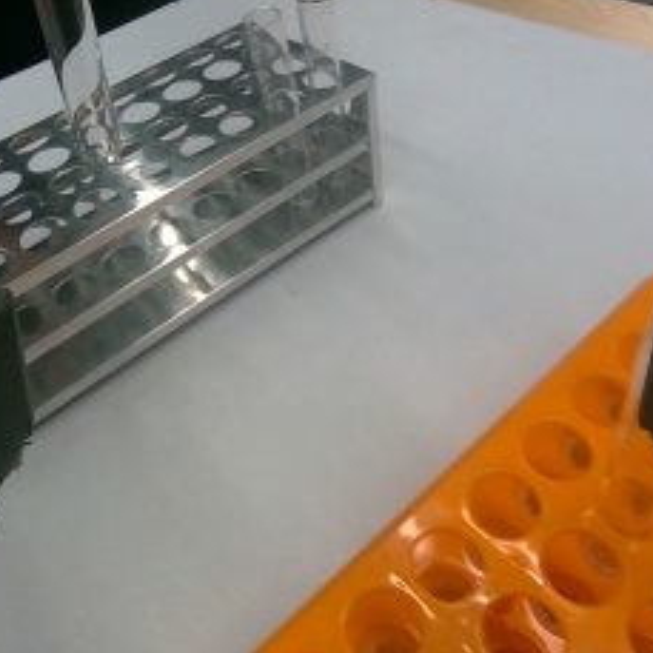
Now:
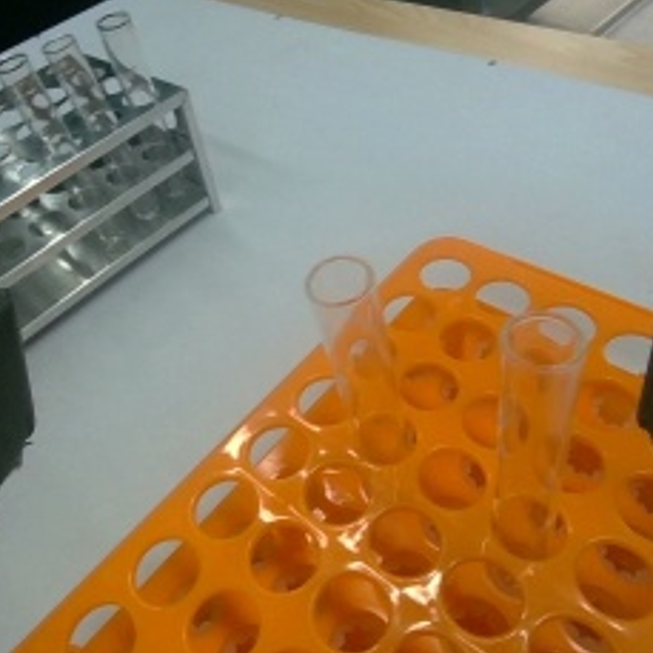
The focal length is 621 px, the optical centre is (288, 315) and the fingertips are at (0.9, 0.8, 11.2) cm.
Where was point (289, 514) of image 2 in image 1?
[501, 593]
